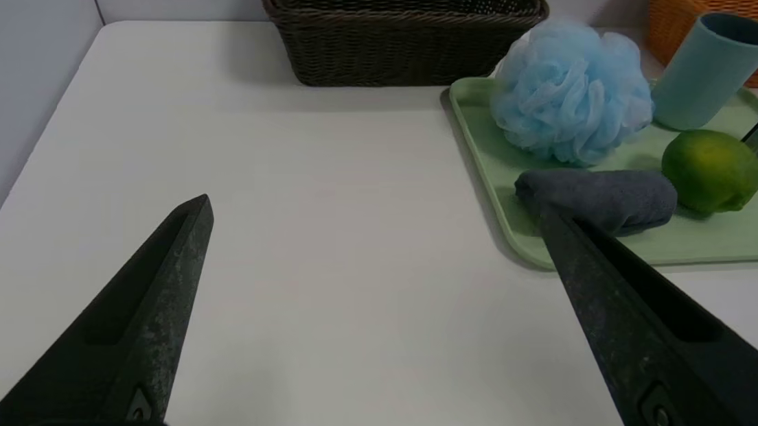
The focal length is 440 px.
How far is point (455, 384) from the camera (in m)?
0.294
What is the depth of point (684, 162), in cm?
38.5
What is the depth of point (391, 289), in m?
0.340
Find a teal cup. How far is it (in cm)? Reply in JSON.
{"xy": [731, 42], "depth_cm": 41.0}
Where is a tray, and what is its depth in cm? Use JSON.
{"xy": [737, 236], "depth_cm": 38.7}
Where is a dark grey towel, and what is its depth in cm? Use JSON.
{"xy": [625, 200], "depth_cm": 34.3}
